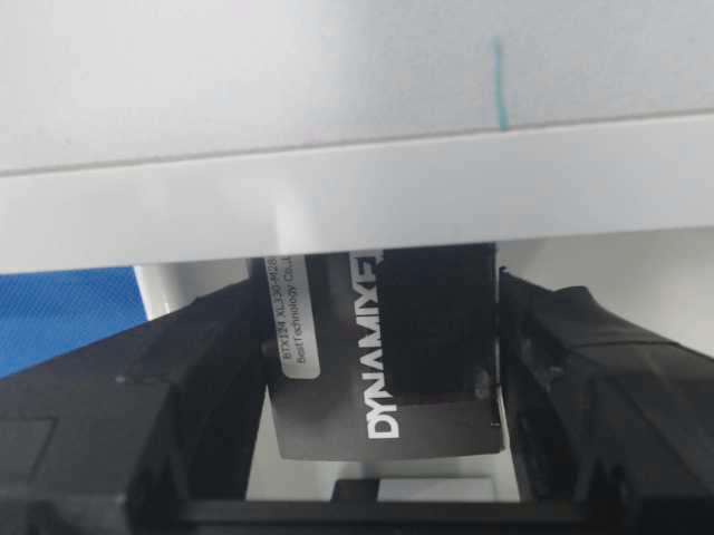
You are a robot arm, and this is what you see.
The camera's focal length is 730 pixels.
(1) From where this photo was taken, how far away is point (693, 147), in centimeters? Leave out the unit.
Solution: 9.3
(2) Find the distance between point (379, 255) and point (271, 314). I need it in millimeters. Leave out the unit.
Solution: 25
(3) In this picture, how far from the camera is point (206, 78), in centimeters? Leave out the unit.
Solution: 9.8
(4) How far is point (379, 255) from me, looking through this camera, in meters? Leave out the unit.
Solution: 0.138
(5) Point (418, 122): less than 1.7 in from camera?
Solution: no
